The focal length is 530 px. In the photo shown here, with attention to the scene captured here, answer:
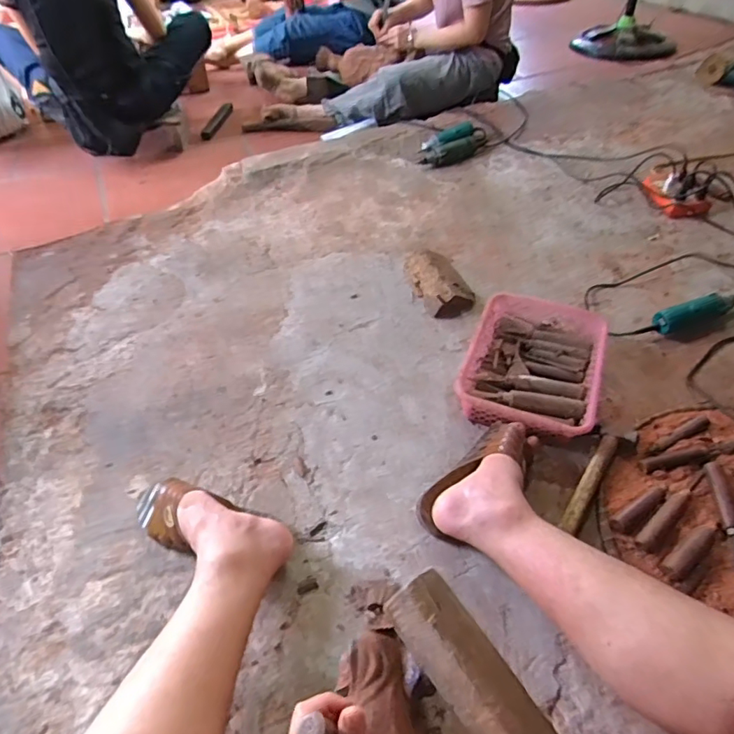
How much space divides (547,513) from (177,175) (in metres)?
1.413

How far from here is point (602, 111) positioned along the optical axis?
60.34 inches

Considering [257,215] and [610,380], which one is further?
[257,215]

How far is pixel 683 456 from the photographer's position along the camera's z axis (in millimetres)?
854

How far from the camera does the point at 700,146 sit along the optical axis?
1.409 m

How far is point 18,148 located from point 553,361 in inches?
74.42

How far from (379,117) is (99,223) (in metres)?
0.896

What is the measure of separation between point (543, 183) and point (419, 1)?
28.12 inches

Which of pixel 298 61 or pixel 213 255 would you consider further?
pixel 298 61

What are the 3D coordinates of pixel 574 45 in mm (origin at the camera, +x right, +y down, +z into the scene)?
(791, -1222, 2002)

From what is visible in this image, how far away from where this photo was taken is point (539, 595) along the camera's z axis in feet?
2.099

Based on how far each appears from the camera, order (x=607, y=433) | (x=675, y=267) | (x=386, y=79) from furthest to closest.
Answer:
(x=386, y=79) > (x=675, y=267) > (x=607, y=433)

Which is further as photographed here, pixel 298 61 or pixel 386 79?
pixel 298 61

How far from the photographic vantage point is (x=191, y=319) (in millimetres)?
1145

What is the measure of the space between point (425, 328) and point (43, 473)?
2.479 ft

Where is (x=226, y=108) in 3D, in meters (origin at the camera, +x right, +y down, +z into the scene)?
(-0.502, -0.923, 1.874)

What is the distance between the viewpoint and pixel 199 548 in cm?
68.9

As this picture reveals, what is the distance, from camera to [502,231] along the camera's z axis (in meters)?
1.279

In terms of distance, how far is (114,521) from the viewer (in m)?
0.821

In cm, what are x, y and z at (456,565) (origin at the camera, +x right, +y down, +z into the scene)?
(12.9, 28.5, 75.6)

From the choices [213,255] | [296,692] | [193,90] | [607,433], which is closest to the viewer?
[296,692]

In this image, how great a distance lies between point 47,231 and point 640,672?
1626mm

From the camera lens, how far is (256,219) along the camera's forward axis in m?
1.375
